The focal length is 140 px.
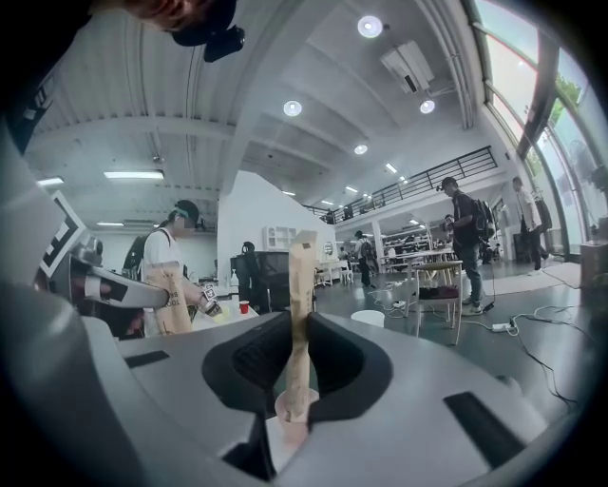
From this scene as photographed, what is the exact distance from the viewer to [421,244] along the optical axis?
170.80 inches

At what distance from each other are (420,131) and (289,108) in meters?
4.73

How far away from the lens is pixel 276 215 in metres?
4.12

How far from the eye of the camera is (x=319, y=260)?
4.67m

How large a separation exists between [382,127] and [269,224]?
581.0 cm

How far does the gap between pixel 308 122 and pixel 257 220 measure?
4.26 m

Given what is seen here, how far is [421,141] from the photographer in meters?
3.76

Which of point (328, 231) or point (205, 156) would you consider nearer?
point (205, 156)

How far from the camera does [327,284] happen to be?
4.47 m

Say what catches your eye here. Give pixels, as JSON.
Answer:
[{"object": "paper-wrapped toothbrush", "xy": [302, 313]}]

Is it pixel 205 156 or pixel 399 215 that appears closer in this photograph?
pixel 205 156

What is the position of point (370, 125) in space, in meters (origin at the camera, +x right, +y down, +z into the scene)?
(2.640, -4.544, 4.414)

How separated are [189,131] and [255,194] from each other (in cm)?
266.5

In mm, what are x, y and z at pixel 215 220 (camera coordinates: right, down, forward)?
(-3121, -721, 4549)

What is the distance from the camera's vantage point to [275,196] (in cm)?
427.2

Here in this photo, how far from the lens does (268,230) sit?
12.524 feet

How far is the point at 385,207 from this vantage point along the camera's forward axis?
503.5cm

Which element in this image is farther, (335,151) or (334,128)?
(335,151)
